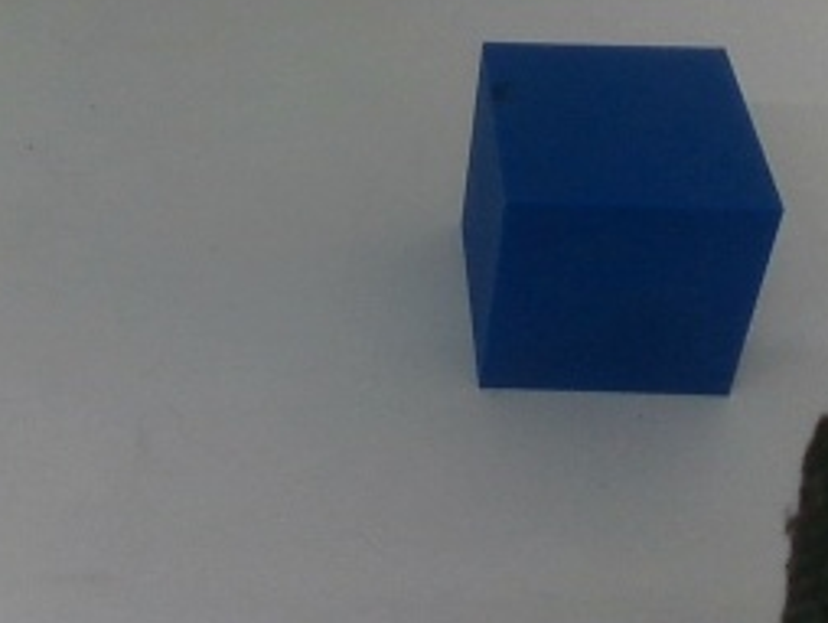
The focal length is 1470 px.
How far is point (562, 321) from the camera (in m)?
0.293
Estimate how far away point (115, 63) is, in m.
0.390
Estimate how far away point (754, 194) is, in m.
0.274
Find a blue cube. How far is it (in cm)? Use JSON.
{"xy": [614, 210], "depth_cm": 27.2}
